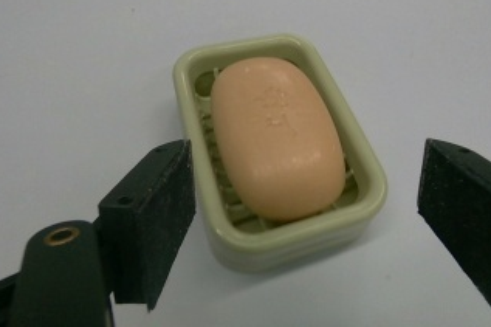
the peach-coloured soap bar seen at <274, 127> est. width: 2.0 inches
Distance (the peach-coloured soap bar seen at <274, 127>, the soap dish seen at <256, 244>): 1.9 inches
